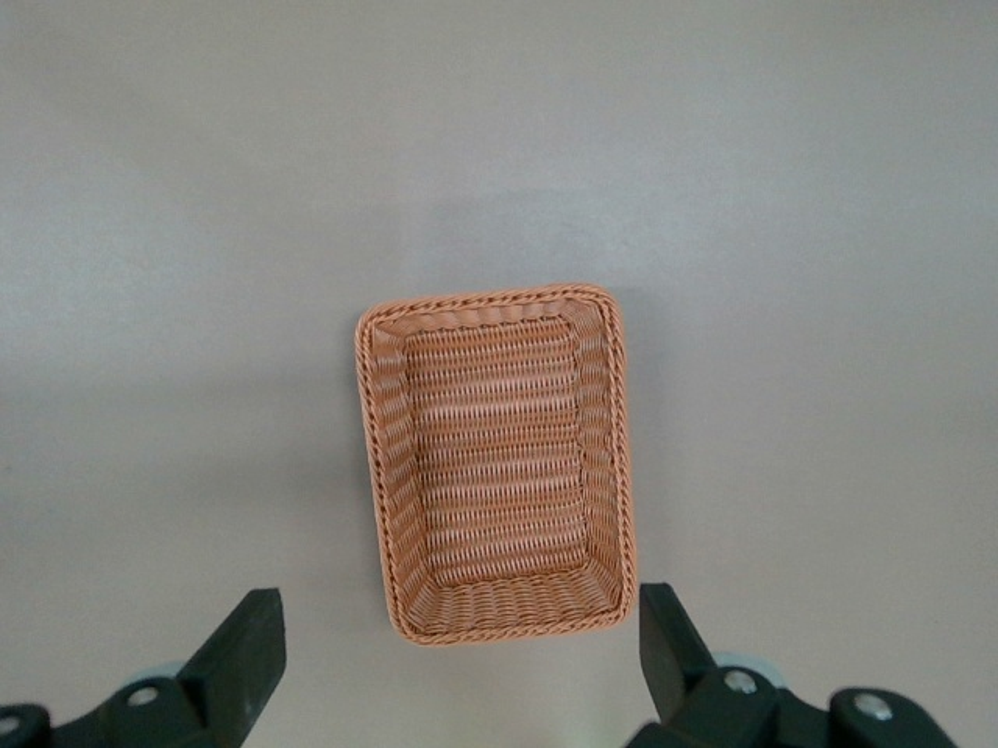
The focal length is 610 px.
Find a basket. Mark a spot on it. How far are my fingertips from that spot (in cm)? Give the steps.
Where the fingertips would meet: pixel (462, 596), depth ~ 16.4 cm
Basket: pixel (493, 404), depth ~ 62.2 cm
Ahead = object depth - fingertip depth = 62.2 - 16.4 = 45.8 cm
Right of the fingertips ~ 0.1 cm
Down from the fingertips ~ -3.1 cm
Total distance = sqrt(ahead**2 + right**2 + down**2) = sqrt(45.8**2 + 0.1**2 + (-3.1)**2) = 45.9 cm
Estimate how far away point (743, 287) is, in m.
0.610
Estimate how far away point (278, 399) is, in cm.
61.9
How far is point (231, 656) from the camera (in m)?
0.120
